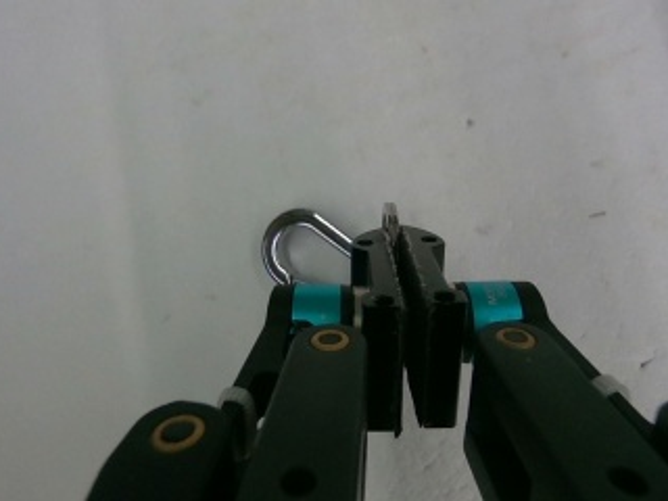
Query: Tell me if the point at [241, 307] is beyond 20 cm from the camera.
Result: nope
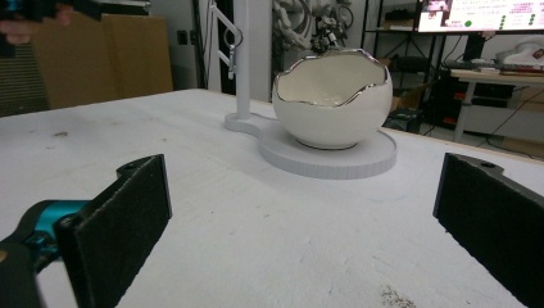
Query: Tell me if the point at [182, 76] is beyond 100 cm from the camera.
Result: yep
